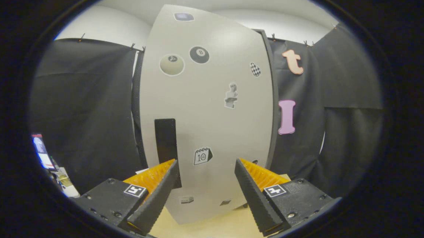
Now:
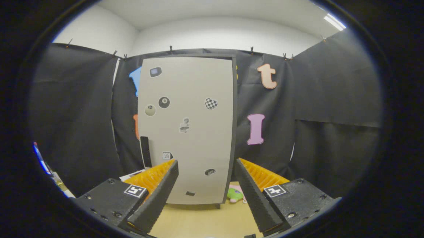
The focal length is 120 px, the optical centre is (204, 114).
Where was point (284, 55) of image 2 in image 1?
[305, 42]
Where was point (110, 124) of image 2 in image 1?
[130, 115]
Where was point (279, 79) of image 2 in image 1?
[305, 64]
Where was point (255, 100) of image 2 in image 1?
[285, 86]
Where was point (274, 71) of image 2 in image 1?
[298, 57]
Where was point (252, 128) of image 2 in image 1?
[283, 115]
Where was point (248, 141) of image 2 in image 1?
[280, 131]
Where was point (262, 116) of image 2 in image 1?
[293, 103]
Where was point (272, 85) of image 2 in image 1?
[299, 70]
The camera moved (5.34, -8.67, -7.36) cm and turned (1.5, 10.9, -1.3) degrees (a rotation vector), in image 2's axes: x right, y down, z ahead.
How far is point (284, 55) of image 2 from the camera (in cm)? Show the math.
Match in image 1: (305, 42)
Lens distortion: too large to triangulate
Depth ≈ 90.7 cm
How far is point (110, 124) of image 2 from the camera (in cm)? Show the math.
Match in image 1: (130, 115)
Lens distortion: too large to triangulate
Depth ≈ 88.4 cm
